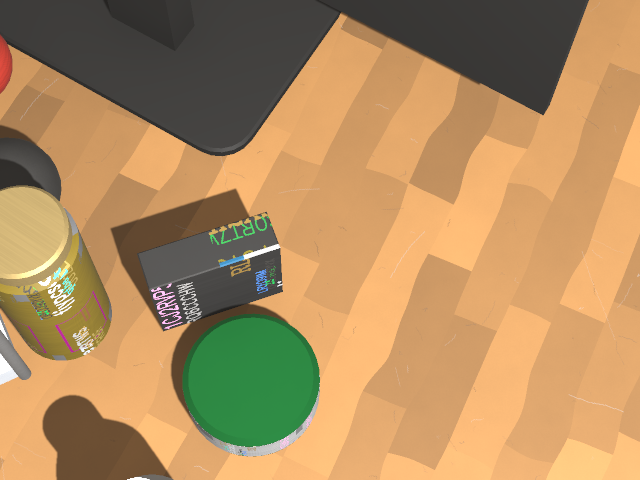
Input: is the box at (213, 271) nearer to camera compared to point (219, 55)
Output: yes
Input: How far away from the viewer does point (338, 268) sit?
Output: around 32 in
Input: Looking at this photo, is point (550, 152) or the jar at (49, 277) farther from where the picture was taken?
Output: point (550, 152)
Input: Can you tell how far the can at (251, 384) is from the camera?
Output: around 29 in
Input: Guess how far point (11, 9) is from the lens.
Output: around 34 in
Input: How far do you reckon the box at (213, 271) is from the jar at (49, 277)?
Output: around 4 in
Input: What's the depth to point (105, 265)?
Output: around 32 in
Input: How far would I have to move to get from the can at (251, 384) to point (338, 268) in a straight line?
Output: around 4 in
